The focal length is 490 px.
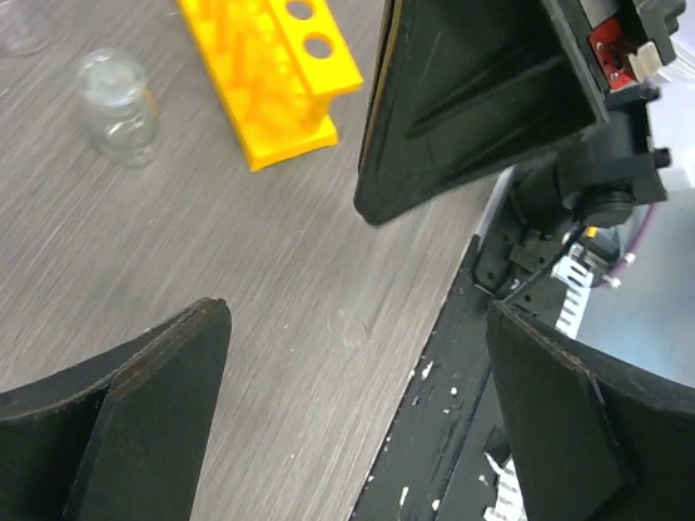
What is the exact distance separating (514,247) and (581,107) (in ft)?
1.027

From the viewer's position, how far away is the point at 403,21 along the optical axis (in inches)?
4.87

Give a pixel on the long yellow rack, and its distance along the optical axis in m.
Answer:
(261, 60), 0.400 m

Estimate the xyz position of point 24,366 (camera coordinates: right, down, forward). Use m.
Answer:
(-0.210, 0.069, 0.328)

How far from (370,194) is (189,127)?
281 mm

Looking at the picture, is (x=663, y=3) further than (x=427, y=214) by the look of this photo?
No

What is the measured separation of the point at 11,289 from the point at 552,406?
35.7cm

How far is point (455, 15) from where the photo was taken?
4.93 inches

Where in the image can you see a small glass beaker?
(117, 104)

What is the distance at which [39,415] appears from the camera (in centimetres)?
6.6

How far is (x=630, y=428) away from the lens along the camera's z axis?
0.228 feet

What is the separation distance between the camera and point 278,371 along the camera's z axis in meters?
0.368

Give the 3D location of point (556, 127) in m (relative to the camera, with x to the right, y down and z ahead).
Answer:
(0.060, -0.038, 0.138)

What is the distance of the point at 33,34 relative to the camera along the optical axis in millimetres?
376

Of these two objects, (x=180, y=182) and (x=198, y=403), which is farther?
(x=180, y=182)

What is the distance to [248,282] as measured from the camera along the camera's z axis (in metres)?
0.377

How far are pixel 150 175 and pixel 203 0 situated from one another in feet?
0.514

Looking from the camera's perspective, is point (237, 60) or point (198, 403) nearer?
point (198, 403)

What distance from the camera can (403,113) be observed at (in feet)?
0.465
